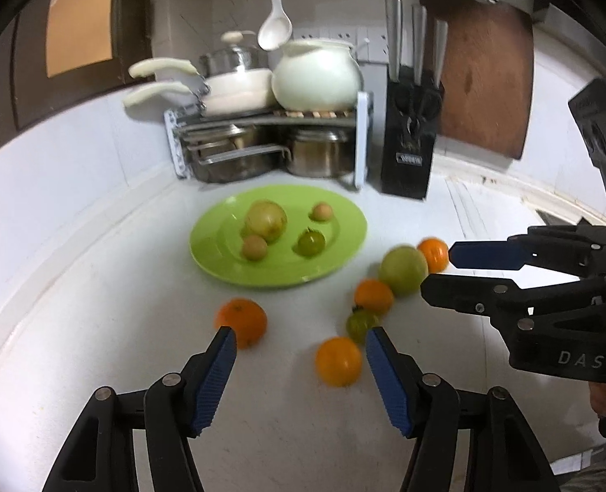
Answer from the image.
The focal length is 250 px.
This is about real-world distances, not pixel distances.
A straight line from the spot at pixel 353,326 to the spot at pixel 394,82 would be thirty-three centimetres long.
Relative to the camera, the spot at pixel 346,448 sits at a depth of thirteen centimetres.
Of the spot at pixel 348,139 and the spot at pixel 353,326, the one sitting further away is the spot at pixel 348,139.
The range from the camera to the spot at pixel 438,316 is twenty-one centimetres.
